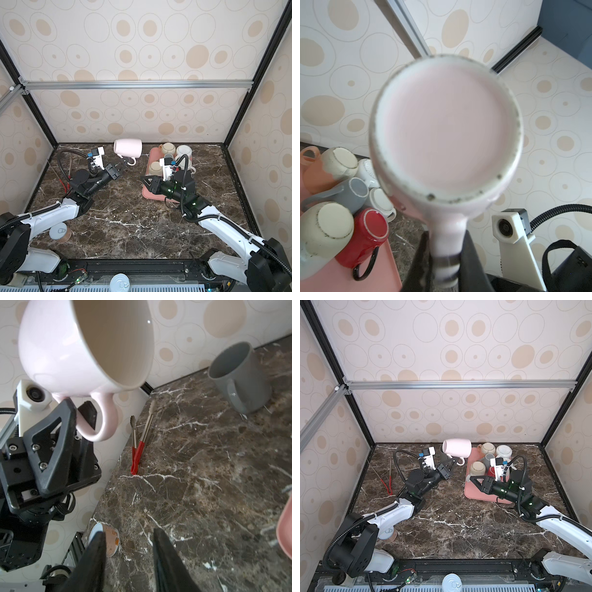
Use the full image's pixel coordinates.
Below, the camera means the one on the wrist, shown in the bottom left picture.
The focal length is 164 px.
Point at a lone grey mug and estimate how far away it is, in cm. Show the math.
Position in the image: (242, 378)
Edge pixels: (223, 350), (258, 409)
Apparent size = √((258 - 223)² + (409 - 350)²) = 69 px
Real size ≈ 13.4 cm
Depth = focal length · real size / apparent size = 164 · 13.4 / 69 = 31.8 cm
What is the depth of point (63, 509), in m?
0.225
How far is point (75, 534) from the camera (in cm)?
71.9
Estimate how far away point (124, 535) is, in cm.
48.1
